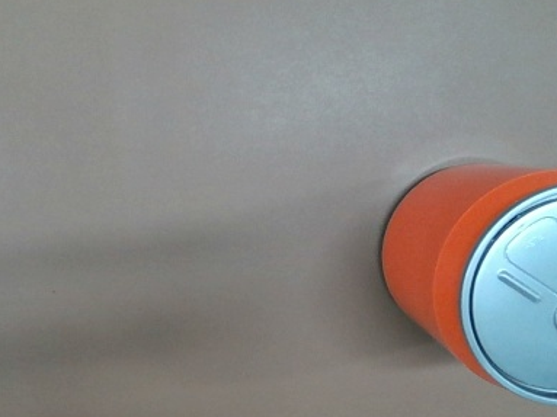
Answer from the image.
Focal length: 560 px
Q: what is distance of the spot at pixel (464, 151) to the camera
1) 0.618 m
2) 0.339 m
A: 1
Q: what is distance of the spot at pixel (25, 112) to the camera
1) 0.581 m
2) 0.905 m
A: 1
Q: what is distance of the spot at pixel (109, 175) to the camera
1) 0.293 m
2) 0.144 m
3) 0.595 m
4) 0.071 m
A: 3
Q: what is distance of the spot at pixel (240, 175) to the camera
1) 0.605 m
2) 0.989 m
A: 1
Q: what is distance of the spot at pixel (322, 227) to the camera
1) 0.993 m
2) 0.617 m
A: 2
